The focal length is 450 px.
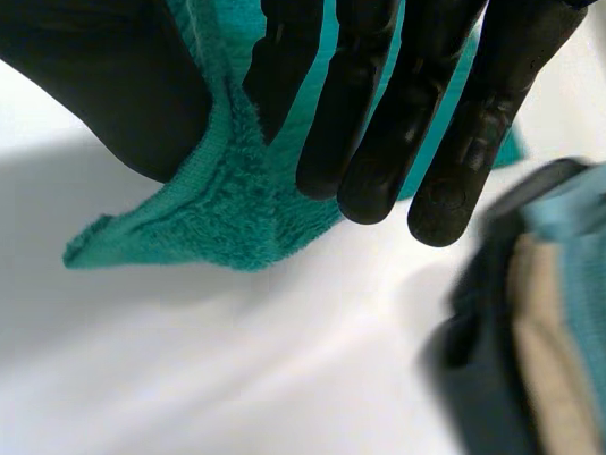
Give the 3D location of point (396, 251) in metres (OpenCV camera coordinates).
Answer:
(0.060, 0.015, 0.288)

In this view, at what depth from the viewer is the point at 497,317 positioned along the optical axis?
0.30m

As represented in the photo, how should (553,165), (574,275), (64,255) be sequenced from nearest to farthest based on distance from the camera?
(64,255) → (574,275) → (553,165)

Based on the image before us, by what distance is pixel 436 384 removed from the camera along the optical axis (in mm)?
285

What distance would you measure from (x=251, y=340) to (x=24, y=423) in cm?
9.8

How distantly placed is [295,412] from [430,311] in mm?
118

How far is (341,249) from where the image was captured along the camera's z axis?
10.35 inches

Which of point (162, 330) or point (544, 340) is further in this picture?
point (544, 340)

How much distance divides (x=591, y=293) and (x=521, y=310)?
1.60 inches

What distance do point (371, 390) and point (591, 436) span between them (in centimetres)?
14.7

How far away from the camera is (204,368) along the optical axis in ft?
0.67

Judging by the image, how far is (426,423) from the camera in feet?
0.90

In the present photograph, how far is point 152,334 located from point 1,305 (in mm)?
58

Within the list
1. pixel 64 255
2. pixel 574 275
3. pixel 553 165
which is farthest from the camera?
pixel 553 165

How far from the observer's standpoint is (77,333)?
179 mm

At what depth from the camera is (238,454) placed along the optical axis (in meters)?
0.21

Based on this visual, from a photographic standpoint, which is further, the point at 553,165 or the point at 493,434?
the point at 553,165

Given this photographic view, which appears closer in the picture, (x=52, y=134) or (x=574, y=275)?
(x=52, y=134)

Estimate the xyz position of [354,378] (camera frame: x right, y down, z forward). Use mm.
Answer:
(29, 85, 251)

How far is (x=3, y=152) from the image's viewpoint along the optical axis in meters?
0.18

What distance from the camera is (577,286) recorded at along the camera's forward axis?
0.27 m

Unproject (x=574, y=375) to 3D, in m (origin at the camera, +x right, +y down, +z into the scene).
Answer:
(0.170, 0.092, 0.276)

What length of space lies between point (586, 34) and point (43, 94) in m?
0.62
